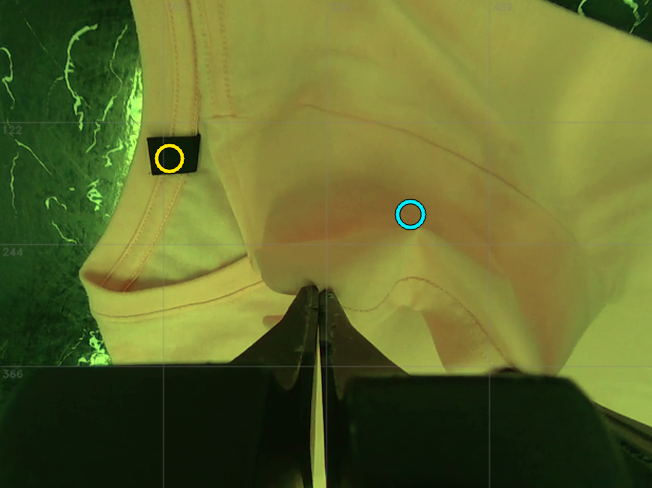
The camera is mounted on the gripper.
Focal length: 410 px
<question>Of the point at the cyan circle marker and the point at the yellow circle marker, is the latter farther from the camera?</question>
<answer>No</answer>
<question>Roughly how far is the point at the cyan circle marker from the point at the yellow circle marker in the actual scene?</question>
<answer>11.6 centimetres</answer>
